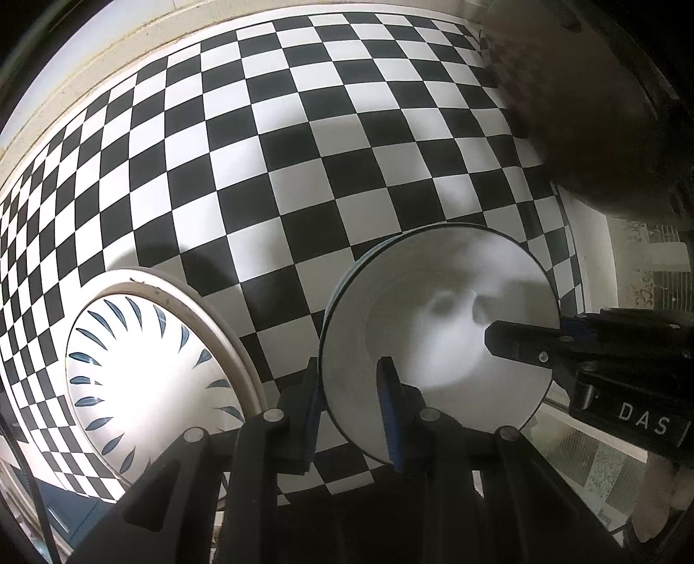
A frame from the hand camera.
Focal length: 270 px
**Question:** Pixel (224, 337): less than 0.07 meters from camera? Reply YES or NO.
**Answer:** NO

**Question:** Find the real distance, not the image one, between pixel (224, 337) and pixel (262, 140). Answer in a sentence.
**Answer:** A string stretched from pixel (224, 337) to pixel (262, 140) would measure 0.156 meters.

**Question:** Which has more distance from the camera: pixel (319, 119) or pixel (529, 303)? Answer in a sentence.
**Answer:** In this photo, of pixel (529, 303) and pixel (319, 119), the more distant one is pixel (319, 119).

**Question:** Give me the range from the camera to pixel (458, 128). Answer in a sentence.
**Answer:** The distance between the lens and pixel (458, 128) is 0.211 meters.

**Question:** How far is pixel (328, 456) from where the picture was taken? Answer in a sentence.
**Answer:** From the lens, pixel (328, 456) is about 0.203 meters away.

